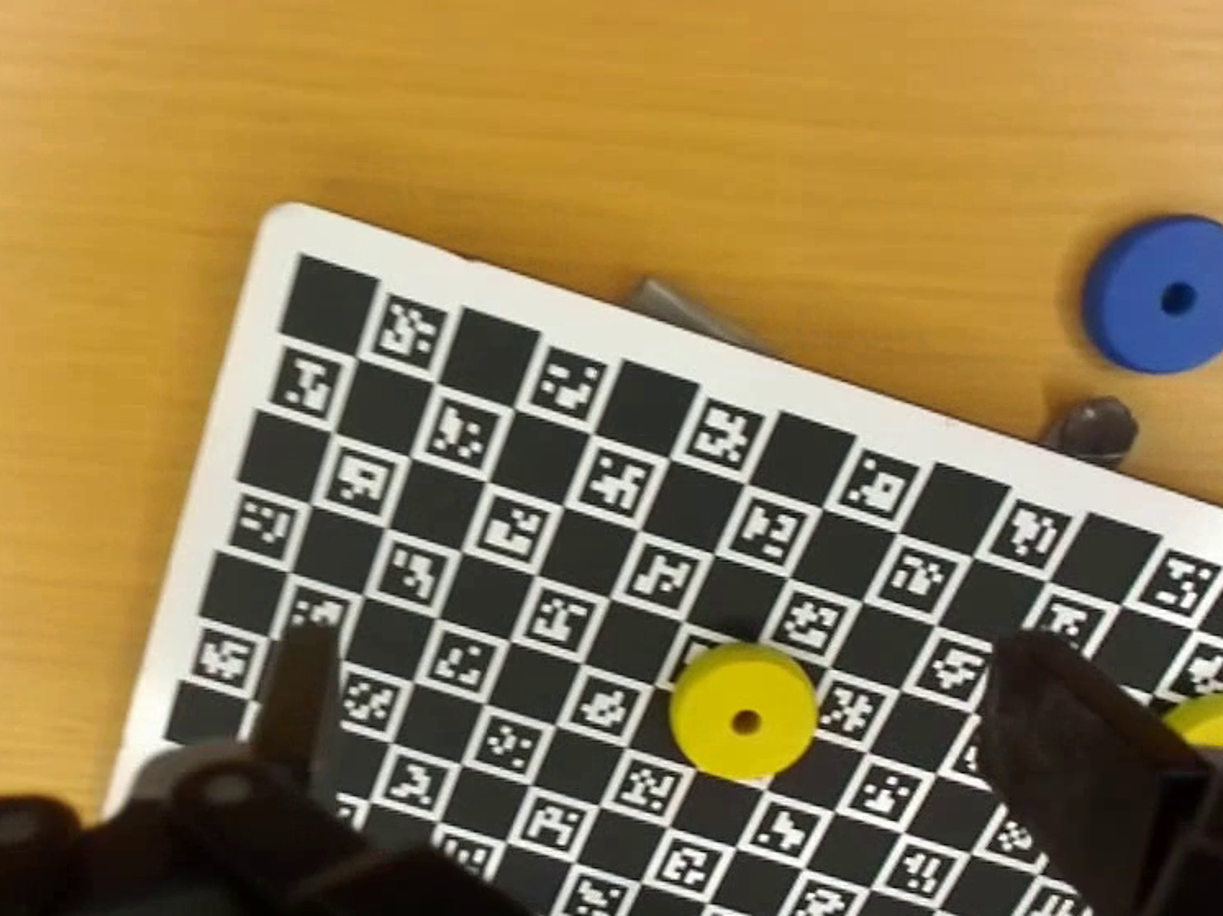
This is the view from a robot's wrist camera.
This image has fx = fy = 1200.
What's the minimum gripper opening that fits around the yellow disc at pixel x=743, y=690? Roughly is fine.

It measures about 4 cm.

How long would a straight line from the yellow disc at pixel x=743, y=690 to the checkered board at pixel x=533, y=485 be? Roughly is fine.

My estimate is 8 cm.

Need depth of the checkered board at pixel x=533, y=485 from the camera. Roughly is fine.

Approximately 30 cm.

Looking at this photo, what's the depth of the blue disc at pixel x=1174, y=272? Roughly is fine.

It's about 29 cm away.

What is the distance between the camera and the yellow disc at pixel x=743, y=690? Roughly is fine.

I'd say 31 cm.

